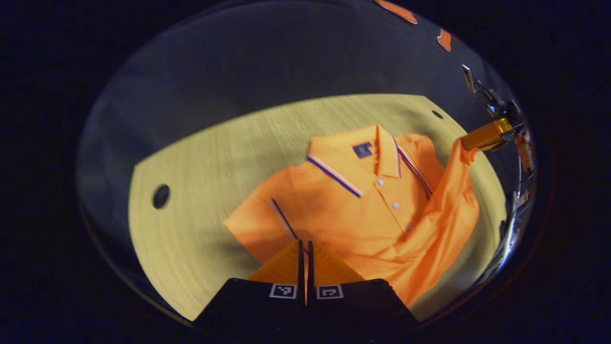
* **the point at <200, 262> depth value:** 14.4 cm
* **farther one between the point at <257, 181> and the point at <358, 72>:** The point at <358, 72>
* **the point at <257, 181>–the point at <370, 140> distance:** 21.8 cm
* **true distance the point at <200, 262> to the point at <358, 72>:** 53.5 cm
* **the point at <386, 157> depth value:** 23.4 cm
